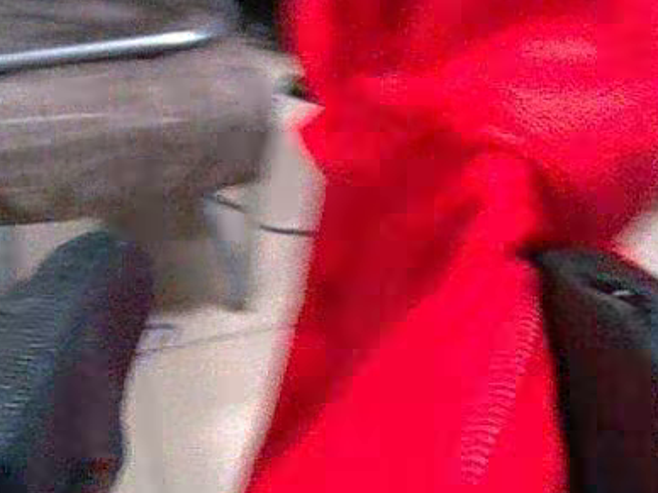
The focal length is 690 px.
| depth of the point at column 55, row 51 | 83 cm |
| 3D distance between the point at column 58, row 146 and the point at column 457, row 280 | 77 cm |
| the point at column 457, row 280 distance from lens | 9 cm |
| more remote of the point at column 44, row 68 and the point at column 616, row 224 | the point at column 44, row 68 |
| the point at column 122, row 197 depth value | 85 cm |
| nearer item, the point at column 58, row 146 vs the point at column 143, row 307 | the point at column 143, row 307 |
